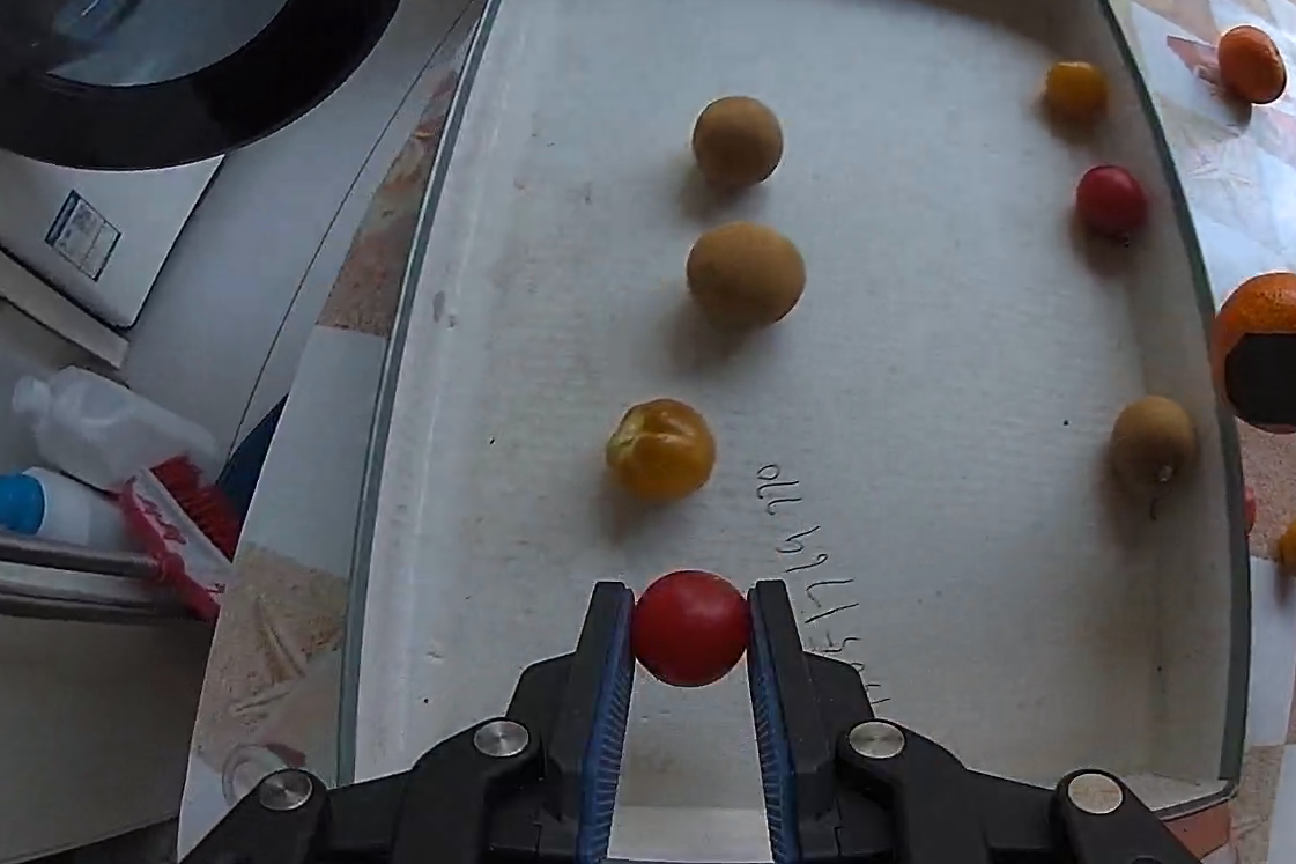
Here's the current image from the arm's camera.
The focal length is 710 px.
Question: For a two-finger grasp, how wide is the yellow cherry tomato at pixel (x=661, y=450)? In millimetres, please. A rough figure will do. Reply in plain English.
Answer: I'd put it at 22 mm.

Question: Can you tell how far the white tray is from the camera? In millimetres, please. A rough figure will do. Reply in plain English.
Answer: Estimated at 173 mm.

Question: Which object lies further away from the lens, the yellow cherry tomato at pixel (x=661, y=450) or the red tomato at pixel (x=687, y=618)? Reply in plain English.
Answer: The more distant is the yellow cherry tomato.

